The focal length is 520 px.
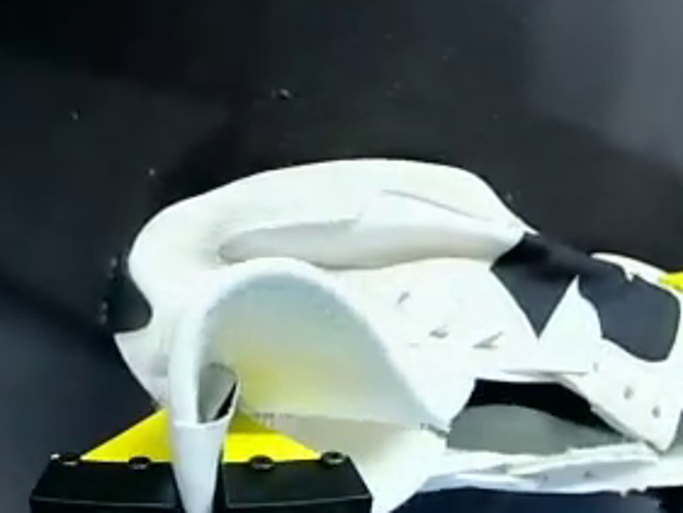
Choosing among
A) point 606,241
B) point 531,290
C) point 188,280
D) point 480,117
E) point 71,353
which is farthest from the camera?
point 606,241

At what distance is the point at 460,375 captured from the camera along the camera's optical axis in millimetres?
131

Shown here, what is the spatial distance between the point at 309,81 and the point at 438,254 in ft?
0.27

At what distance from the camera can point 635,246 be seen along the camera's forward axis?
0.829 ft

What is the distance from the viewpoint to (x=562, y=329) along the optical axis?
155 millimetres

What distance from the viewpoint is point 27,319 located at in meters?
0.18

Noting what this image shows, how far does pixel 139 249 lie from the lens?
140mm

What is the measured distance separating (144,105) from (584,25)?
208 millimetres

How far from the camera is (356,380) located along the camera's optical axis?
0.400ft

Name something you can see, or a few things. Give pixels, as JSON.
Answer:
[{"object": "tongue", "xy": [232, 346]}]

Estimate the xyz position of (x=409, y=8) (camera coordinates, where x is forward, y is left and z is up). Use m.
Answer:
(0.190, -0.032, 0.097)

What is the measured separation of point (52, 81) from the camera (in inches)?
6.23

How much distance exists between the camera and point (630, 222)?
0.813ft

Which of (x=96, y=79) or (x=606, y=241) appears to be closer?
(x=96, y=79)

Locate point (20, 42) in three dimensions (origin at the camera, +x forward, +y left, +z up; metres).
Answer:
(0.151, 0.115, 0.080)

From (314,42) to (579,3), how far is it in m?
0.14

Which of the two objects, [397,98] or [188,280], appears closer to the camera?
[188,280]

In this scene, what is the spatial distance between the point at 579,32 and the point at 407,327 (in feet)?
0.58
